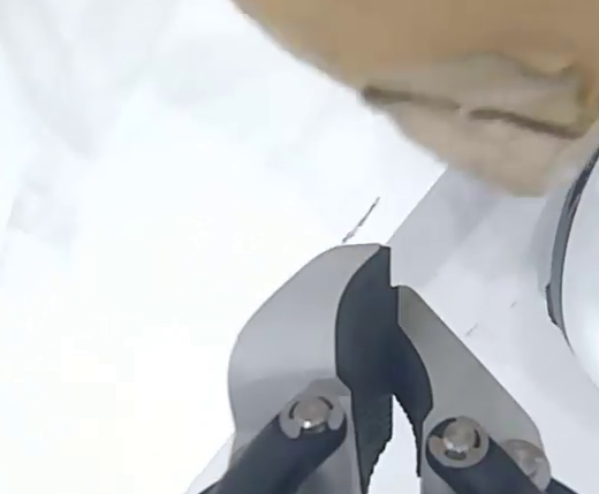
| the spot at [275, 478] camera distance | 8.1 cm |
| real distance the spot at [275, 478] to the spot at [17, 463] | 37.7 cm |
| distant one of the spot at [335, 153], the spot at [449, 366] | the spot at [335, 153] |
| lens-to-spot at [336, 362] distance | 9.9 cm |
